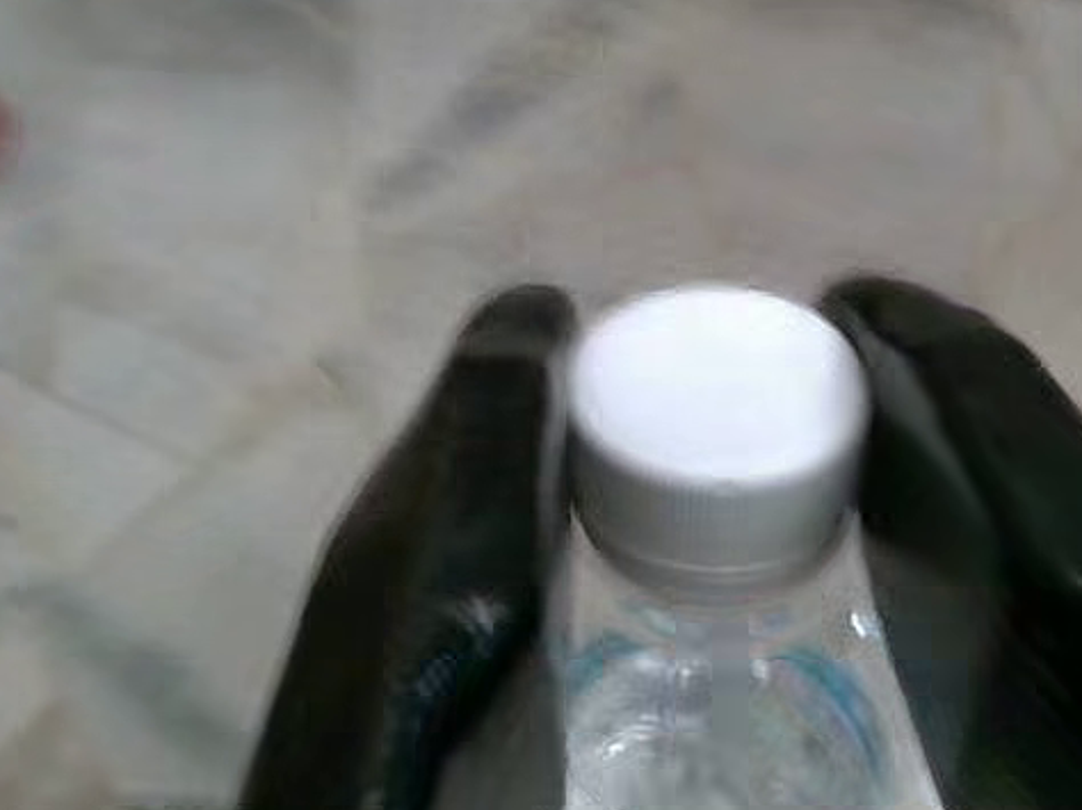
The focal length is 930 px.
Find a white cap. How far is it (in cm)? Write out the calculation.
Pixel: (720, 386)
Endpoints: (719, 286), (719, 596)
Size in pixels = 596 − 286 = 310 px
Physical size ≈ 2.9 cm
Distance from the camera = focal length × physical size ÷ size in pixels = 930 × 2.9 ÷ 310 = 8.7 cm
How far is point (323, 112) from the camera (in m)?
0.952
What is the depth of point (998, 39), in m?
0.869
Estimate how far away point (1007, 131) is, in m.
0.845
